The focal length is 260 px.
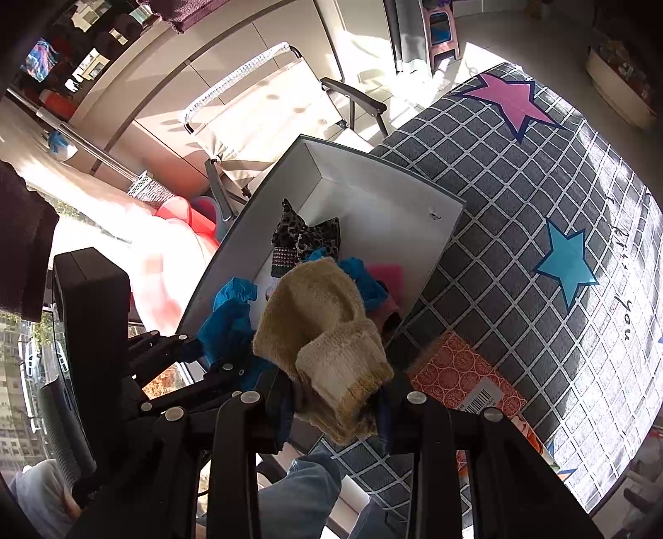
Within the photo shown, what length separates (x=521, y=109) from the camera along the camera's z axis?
0.974ft

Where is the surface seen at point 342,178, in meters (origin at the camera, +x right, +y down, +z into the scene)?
(0.011, -0.143, 0.330)

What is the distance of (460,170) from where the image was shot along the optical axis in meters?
0.311

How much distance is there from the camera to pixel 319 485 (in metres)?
0.367

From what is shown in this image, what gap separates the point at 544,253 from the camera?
0.261 meters

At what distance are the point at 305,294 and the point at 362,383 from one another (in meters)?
0.042

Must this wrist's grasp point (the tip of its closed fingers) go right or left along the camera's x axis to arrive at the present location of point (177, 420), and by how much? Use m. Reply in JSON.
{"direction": "left", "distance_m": 0.051}

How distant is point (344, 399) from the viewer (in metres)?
0.080

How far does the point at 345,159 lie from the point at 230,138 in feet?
1.823

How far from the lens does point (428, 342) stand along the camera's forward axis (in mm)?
285

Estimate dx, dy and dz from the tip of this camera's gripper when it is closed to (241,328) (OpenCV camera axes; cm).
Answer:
(-7.0, -0.3, 5.1)

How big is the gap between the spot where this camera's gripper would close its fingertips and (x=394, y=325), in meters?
0.123

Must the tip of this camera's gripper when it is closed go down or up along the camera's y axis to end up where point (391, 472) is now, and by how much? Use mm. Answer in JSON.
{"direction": "down", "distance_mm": 203}

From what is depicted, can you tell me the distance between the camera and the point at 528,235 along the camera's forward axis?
0.877 feet

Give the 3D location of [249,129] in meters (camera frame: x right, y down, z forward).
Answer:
(-0.251, -0.456, 0.632)

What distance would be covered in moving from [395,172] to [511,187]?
201mm

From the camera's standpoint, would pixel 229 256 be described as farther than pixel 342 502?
No

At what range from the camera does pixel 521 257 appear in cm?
26.8

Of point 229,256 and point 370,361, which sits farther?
point 229,256

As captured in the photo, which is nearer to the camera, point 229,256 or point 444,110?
point 229,256

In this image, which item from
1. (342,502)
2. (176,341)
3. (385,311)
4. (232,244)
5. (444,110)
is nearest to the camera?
(176,341)

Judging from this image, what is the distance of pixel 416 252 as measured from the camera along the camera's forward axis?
303 millimetres

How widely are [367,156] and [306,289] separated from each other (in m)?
0.199

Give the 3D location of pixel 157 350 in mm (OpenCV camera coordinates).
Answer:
(-128, 48, 148)

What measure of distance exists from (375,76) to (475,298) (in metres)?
1.321

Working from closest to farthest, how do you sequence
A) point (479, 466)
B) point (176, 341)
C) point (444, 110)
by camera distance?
point (479, 466) → point (176, 341) → point (444, 110)

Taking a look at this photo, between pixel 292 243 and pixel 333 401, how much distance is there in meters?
0.230
